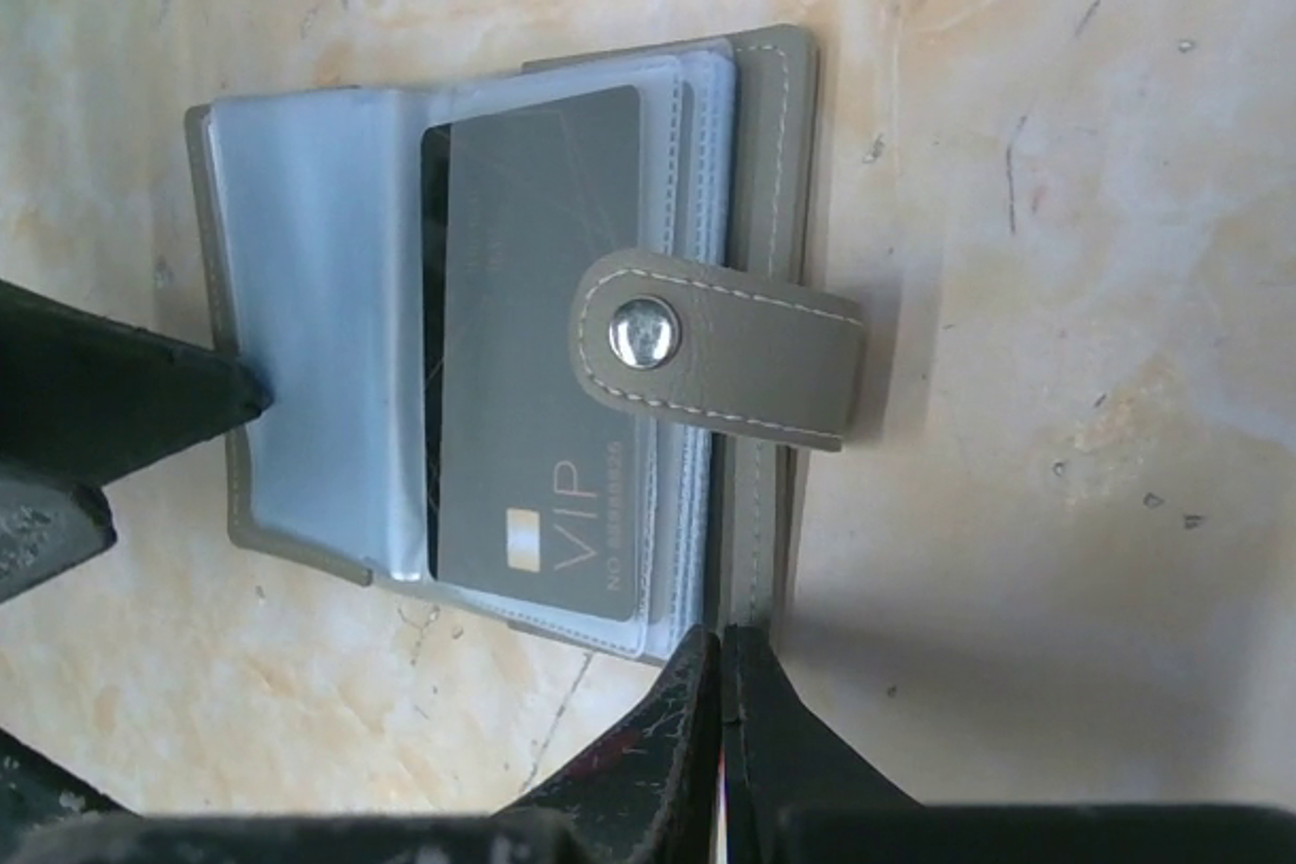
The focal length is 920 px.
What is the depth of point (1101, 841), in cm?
3.4
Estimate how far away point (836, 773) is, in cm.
8.6
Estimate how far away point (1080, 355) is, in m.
0.123
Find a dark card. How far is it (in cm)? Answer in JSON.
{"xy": [530, 170], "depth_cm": 15.6}
